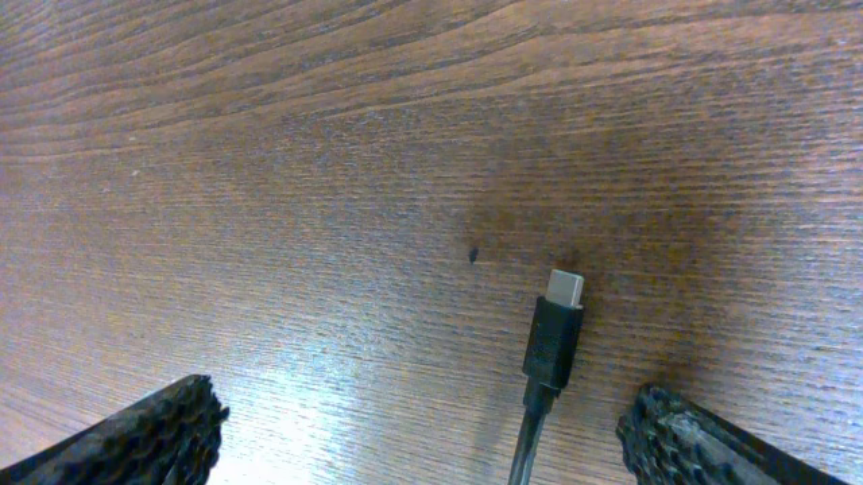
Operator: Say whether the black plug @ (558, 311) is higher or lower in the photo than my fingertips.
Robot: higher
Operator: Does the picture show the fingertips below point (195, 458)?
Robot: no
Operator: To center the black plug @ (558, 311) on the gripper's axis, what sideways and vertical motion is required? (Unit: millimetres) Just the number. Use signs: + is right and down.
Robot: [+29, -18]
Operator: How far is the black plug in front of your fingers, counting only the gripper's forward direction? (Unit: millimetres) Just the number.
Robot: 9
